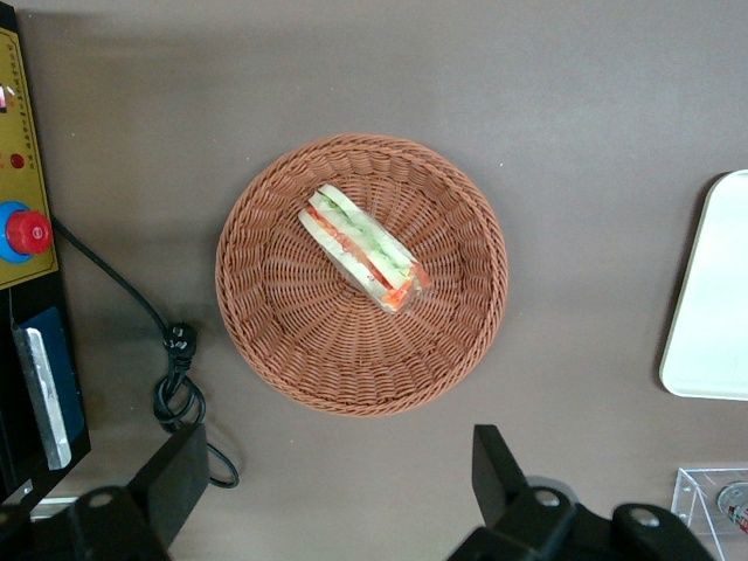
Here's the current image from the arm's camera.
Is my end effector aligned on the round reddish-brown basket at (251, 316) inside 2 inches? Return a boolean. false
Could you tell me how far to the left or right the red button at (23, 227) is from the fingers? 12.0 inches left
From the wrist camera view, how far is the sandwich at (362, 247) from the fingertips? 10.0 inches
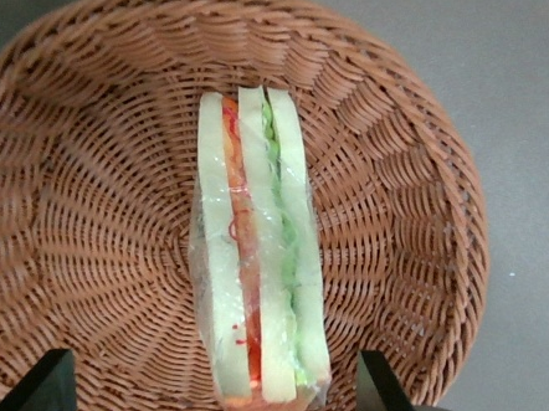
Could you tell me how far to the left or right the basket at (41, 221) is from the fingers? 4.6 inches left
